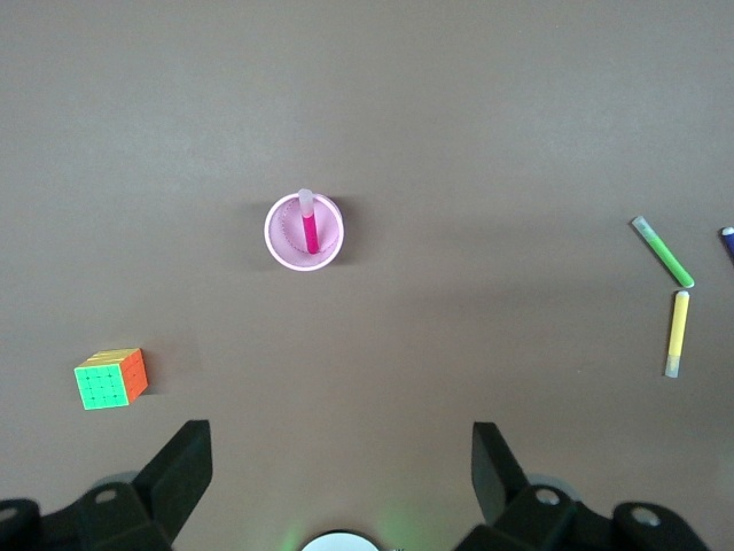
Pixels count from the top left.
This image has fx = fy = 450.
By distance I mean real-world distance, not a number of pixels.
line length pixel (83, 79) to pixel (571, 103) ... 24.6 in
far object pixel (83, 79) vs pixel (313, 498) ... pixel (313, 498)
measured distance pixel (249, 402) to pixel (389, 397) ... 8.1 in
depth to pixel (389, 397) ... 25.9 in
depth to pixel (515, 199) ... 23.7 in
